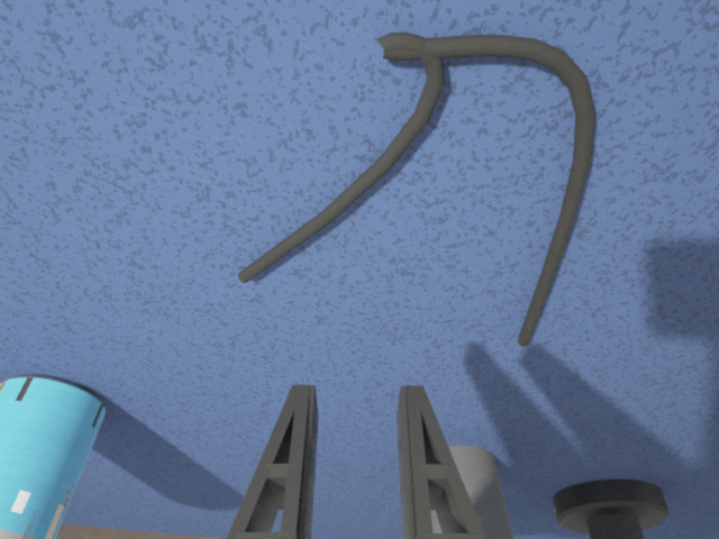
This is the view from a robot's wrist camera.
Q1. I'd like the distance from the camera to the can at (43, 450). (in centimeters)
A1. 29.2 cm

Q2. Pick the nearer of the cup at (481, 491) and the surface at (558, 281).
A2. The surface at (558, 281)

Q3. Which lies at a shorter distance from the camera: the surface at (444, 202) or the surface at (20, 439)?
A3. The surface at (444, 202)

